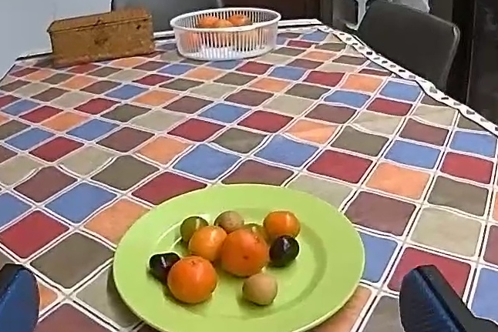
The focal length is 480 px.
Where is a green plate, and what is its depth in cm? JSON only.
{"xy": [324, 273], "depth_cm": 38.6}
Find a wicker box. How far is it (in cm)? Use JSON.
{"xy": [115, 33], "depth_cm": 111.1}
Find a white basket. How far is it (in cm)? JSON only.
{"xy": [239, 40], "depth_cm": 102.8}
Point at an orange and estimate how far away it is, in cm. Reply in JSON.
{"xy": [192, 280], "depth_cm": 36.4}
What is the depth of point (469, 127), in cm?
65.5
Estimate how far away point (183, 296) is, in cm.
36.3
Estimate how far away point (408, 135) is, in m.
0.64
